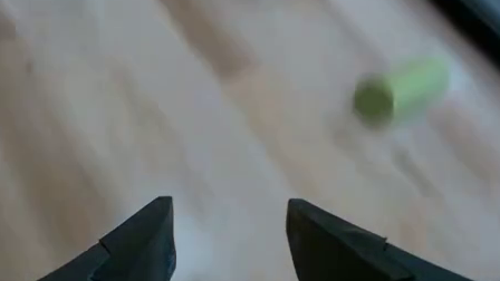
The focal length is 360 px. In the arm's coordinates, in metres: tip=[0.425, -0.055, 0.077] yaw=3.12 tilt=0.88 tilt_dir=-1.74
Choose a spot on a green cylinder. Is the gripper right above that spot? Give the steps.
Green cylinder: at (396, 94)
Where the gripper would land: (192, 267)
Offset right in the image ≈ 0.134 m
Offset up in the image ≈ 0.113 m
Image right, in the arm's axes = (cos(yaw), sin(yaw)) = (cos(3.12), sin(3.12)) = (-1.000, 0.022)
Image up, in the arm's axes = (-sin(yaw), cos(yaw)) = (-0.022, -1.000)
Move = offset right × image right + offset up × image up = 0.134 × (-1.000, 0.022) + 0.113 × (-0.022, -1.000) = (-0.136, -0.110) m
Target = tip + move = (0.425, -0.055) + (-0.136, -0.110) = (0.289, -0.165) m
Length of the move = √((-0.136)² + (-0.110)²) = 0.175 m
Lined up (within 0.02 m)? 0.175 ≥ 0.02, so no
